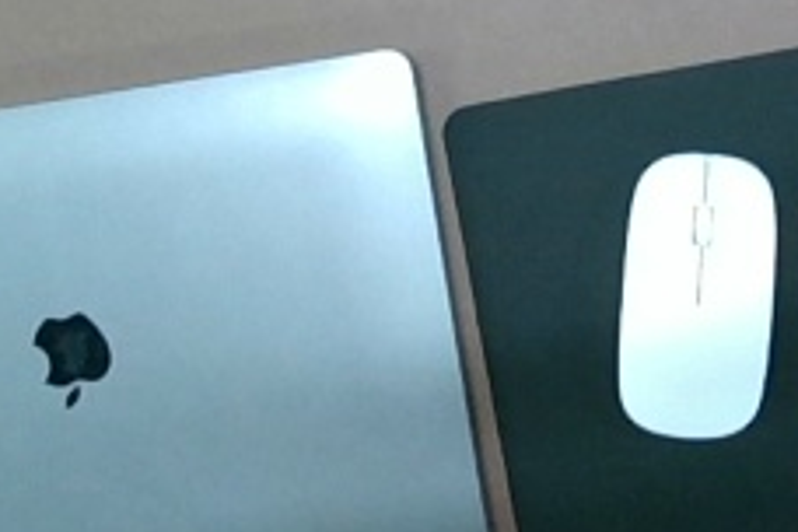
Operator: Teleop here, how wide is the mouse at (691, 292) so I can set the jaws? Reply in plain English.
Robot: Probably around 2.4 inches.
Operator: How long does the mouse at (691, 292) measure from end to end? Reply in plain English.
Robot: It's 4.5 inches long.
